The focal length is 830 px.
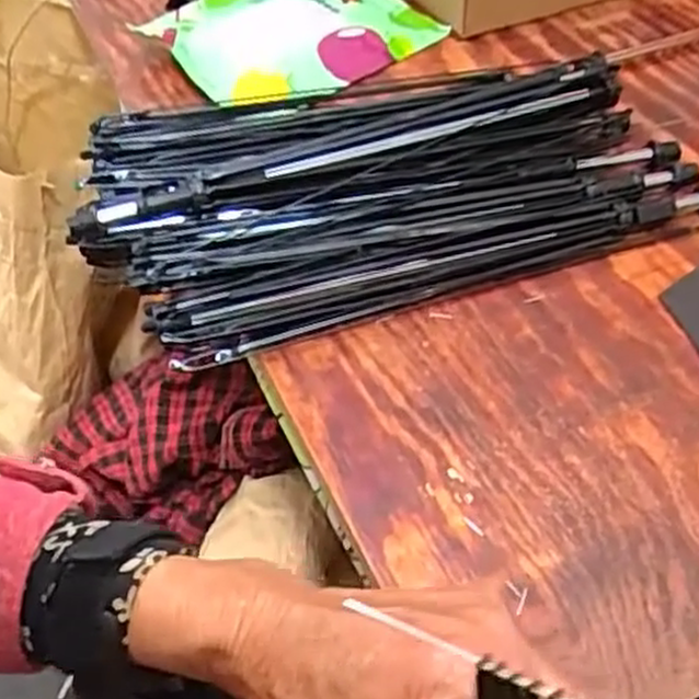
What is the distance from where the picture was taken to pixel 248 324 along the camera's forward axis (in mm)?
429

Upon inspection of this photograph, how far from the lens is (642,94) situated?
609 millimetres

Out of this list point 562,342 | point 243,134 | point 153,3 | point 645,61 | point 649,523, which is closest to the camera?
point 649,523

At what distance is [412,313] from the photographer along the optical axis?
1.469 ft

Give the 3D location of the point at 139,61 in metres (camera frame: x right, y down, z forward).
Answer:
(-0.169, -0.230, 0.683)

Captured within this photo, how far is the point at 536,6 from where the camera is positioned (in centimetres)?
75.4

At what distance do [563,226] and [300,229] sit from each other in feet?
0.491

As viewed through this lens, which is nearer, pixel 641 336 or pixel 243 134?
pixel 641 336

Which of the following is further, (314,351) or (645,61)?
(645,61)

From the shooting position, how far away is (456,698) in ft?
0.776

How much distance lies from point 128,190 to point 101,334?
54.6 centimetres

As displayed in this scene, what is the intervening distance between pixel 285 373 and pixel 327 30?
353 mm

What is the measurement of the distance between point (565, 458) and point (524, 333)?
0.081 m

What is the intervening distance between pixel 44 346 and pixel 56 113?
34.2 cm

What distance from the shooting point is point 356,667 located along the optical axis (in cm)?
25.5

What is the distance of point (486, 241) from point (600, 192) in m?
0.082

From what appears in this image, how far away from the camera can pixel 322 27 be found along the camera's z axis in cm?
65.7

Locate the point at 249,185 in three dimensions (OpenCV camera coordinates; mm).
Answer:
(-56, -90, 468)

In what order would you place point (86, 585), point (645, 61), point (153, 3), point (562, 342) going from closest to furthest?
point (86, 585) < point (562, 342) < point (645, 61) < point (153, 3)

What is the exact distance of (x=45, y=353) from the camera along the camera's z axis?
756 millimetres

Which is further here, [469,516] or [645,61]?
[645,61]

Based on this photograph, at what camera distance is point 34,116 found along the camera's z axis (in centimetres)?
96.6

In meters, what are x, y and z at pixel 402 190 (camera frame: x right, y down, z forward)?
(0.030, -0.091, 0.487)
